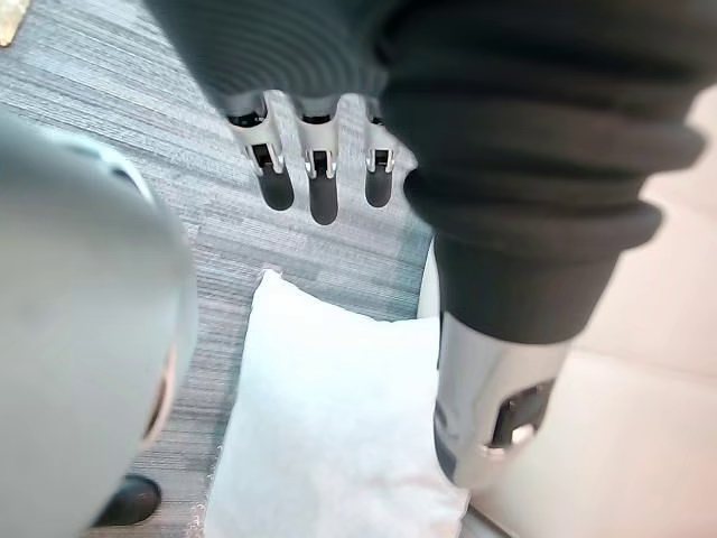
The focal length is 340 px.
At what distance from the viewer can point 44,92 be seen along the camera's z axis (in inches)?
19.11

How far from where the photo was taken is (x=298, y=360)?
1.441ft

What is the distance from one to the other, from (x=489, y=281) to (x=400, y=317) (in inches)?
24.46

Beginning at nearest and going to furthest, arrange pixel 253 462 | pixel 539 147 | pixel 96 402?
pixel 539 147 < pixel 96 402 < pixel 253 462

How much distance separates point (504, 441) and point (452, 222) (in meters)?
0.053

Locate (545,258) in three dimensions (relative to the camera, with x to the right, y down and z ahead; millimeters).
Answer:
(30, -3, 57)

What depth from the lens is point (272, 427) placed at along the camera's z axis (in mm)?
426

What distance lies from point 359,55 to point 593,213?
0.048 m

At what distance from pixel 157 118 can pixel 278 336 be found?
0.396 metres

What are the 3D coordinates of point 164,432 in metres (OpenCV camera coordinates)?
(-0.304, 0.231, 0.507)

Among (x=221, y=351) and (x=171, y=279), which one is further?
(x=221, y=351)

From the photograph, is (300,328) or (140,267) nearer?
(140,267)

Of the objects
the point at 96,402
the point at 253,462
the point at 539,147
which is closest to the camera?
the point at 539,147

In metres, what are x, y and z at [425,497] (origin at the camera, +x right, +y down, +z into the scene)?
(0.053, 0.201, 0.311)

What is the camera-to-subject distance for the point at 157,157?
53.5 centimetres

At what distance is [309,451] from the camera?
377 mm

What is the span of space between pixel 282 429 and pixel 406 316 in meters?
0.342

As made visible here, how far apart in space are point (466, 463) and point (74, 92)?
0.695 m

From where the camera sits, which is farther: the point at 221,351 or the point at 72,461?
the point at 221,351

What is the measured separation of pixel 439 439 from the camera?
91mm

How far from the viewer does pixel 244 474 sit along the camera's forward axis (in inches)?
17.92

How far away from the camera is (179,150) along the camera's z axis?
1.797 feet

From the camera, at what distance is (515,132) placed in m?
0.048
